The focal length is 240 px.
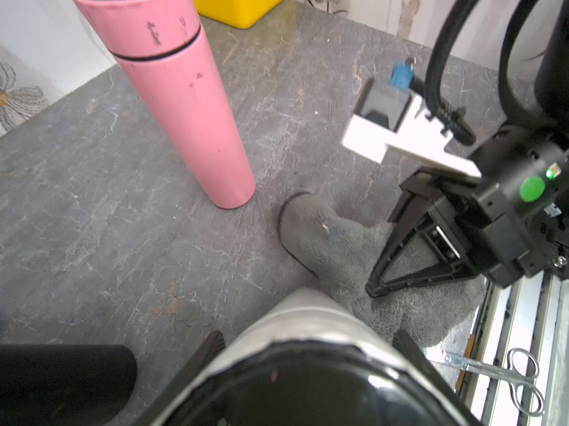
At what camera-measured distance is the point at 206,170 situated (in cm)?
25.5

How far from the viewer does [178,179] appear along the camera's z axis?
35.4 cm

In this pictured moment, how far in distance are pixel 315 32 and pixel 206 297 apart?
0.526 meters

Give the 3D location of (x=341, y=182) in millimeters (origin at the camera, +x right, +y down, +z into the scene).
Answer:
(82, -41, 329)

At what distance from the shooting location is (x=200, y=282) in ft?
0.940

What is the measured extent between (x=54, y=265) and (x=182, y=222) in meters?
0.146

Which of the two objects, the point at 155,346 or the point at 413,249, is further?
the point at 155,346

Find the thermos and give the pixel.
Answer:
(307, 324)

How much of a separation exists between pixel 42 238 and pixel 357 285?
386mm

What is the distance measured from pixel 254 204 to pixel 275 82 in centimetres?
23.9

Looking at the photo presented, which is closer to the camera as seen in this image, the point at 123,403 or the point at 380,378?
the point at 380,378

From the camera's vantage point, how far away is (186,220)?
324mm

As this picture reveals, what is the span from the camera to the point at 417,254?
171 mm

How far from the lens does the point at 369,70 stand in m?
0.434

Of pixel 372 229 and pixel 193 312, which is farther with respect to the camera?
pixel 193 312

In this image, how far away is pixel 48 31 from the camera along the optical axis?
0.437 meters

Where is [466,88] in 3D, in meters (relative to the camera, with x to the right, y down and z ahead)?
(0.331, -0.213, 0.396)

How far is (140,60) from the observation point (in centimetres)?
16.1
